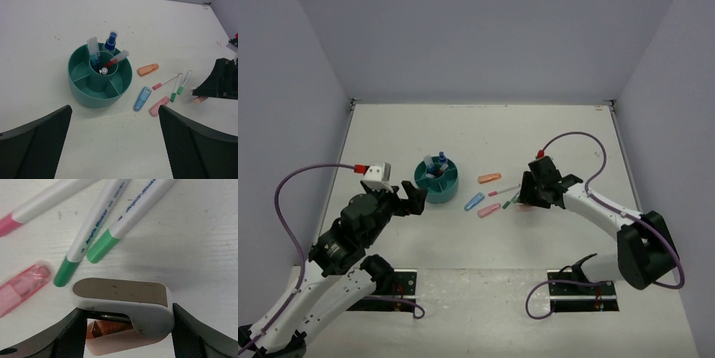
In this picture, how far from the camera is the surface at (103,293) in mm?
about 130 millimetres

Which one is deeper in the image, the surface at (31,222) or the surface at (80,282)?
the surface at (31,222)

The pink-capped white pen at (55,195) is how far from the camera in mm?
about 174 millimetres

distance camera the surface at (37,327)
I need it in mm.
about 238 millimetres

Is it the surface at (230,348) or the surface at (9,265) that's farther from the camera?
the surface at (9,265)

